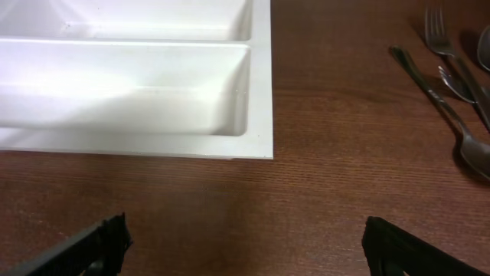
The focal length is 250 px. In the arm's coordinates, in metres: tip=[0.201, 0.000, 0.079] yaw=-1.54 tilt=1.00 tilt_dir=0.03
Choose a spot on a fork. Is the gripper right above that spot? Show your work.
Fork: at (439, 45)
Going straight down, the gripper lands at: (241, 258)
Offset right in the image ≈ 0.230 m
Offset up in the image ≈ 0.228 m
Image right, in the arm's axes = (cos(yaw), sin(yaw)) = (cos(-1.54), sin(-1.54)) = (0.031, -1.000)
Image up, in the arm's axes = (-sin(yaw), cos(yaw)) = (1.000, 0.031)
Move = offset right × image right + offset up × image up = 0.230 × (0.031, -1.000) + 0.228 × (1.000, 0.031) = (0.235, -0.223) m
Target = tip + move = (0.201, 0.000) + (0.235, -0.223) = (0.436, -0.223) m
Distance to move = √(0.235² + (-0.223)²) = 0.324 m
Lined up (within 0.02 m)? 0.324 ≥ 0.02, so no
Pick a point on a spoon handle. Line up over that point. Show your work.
Spoon handle: at (402, 57)
Going straight down, the gripper lands at: (241, 258)
Offset right in the image ≈ 0.180 m
Offset up in the image ≈ 0.209 m
Image right, in the arm's axes = (cos(yaw), sin(yaw)) = (cos(-1.54), sin(-1.54)) = (0.031, -1.000)
Image up, in the arm's axes = (-sin(yaw), cos(yaw)) = (1.000, 0.031)
Move = offset right × image right + offset up × image up = 0.180 × (0.031, -1.000) + 0.209 × (1.000, 0.031) = (0.215, -0.174) m
Target = tip + move = (0.201, 0.000) + (0.215, -0.174) = (0.416, -0.174) m
Distance to move = √(0.215² + (-0.174)²) = 0.277 m
Lined up before the move (within 0.02 m)? 0.277 ≥ 0.02, so no
